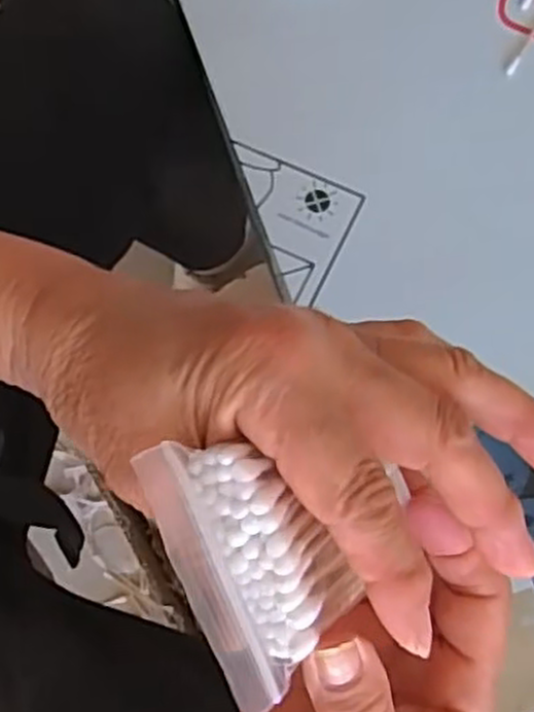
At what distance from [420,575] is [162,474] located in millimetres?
70

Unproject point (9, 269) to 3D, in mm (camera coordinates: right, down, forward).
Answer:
(-74, -24, 238)

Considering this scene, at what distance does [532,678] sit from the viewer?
37.9 cm

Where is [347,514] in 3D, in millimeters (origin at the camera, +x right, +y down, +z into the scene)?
(20, 39, 192)

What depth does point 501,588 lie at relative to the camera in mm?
238

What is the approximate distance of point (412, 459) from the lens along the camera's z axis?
214 mm

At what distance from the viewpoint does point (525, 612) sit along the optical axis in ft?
1.275

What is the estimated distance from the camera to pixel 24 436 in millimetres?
410

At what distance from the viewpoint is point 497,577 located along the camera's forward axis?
0.237 metres

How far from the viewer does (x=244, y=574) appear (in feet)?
0.646

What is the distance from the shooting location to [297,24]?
1.691ft

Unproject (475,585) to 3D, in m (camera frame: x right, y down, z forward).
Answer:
(0.065, 0.071, 0.238)

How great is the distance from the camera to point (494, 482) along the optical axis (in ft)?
0.701
